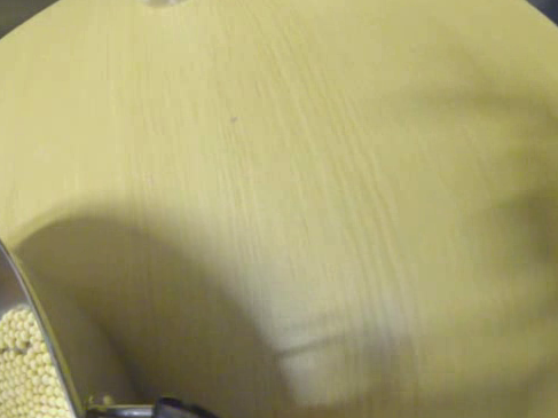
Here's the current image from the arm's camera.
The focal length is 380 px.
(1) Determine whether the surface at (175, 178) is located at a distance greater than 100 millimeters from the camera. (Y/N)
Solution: Y
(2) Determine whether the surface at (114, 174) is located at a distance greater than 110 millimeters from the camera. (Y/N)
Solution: Y
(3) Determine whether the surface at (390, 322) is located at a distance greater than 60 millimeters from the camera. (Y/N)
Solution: Y
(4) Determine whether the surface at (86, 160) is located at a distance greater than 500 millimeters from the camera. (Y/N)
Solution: N
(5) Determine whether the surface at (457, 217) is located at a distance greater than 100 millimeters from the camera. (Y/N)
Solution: Y
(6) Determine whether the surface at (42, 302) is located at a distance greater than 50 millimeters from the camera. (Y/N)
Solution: Y
